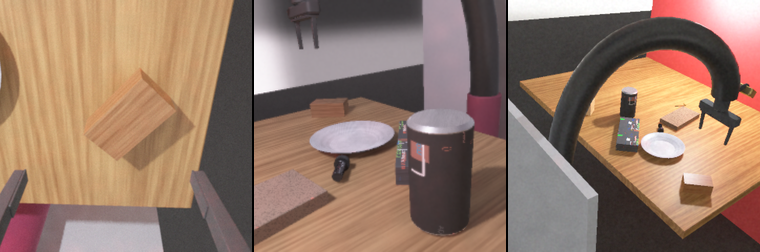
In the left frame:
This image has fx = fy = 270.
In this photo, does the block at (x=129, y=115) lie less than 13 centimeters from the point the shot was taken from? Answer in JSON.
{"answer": false}
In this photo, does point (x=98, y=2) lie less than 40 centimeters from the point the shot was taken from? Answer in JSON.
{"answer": true}
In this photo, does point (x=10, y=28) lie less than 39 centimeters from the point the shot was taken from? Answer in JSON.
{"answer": true}
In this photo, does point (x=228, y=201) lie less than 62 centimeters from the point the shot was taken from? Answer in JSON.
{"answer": false}
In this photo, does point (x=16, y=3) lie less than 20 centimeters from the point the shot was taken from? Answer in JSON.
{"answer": false}
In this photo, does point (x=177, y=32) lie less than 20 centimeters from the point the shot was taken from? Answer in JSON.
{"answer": false}
